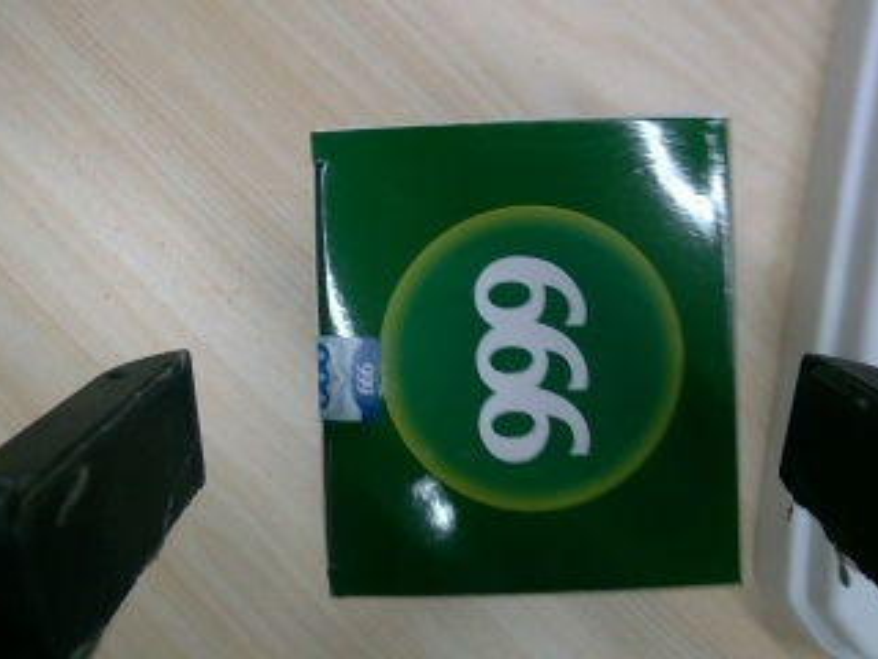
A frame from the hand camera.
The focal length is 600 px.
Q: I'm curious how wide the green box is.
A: About 7.3 cm.
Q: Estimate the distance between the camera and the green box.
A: About 10.6 cm.
